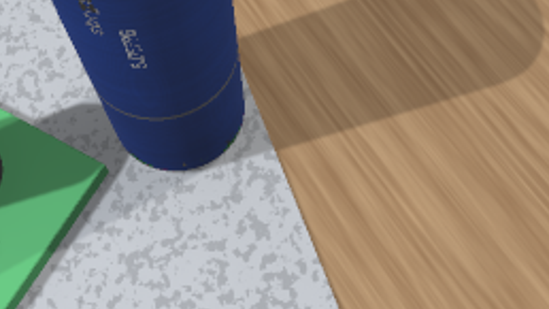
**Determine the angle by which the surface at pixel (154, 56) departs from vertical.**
0 degrees

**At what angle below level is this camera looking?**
67 degrees

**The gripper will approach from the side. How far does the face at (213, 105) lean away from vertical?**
0 degrees

